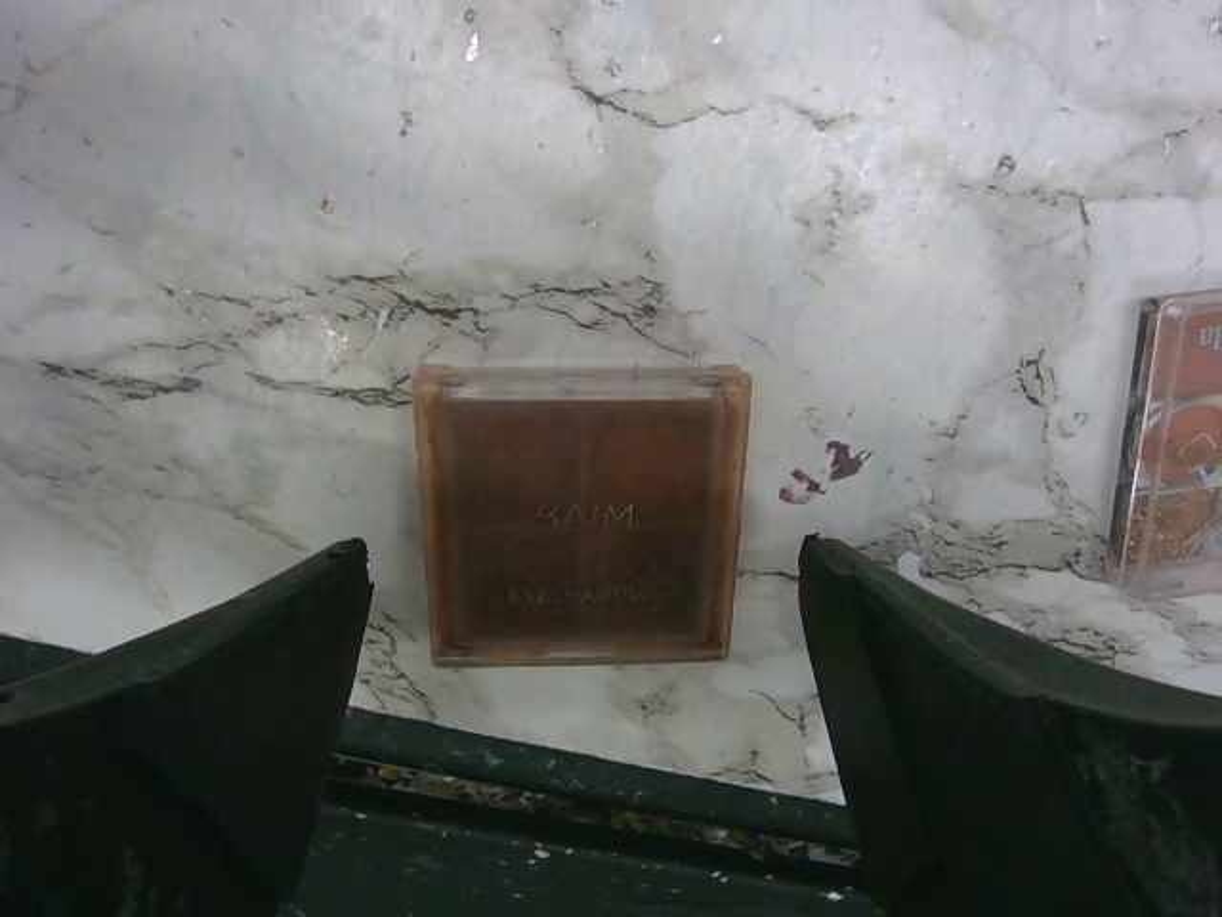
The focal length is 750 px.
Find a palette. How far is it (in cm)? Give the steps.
Location: (583, 488)
Opposite edges: (422, 515), (739, 515)
Size in the image = 739 - 422 = 317 px
True size ≈ 6.7 cm
Distance from the camera = focal length · true size / size in the image = 750 · 6.7 / 317 = 15.9 cm
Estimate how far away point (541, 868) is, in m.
0.206
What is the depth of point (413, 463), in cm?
16.2
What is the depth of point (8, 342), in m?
0.147
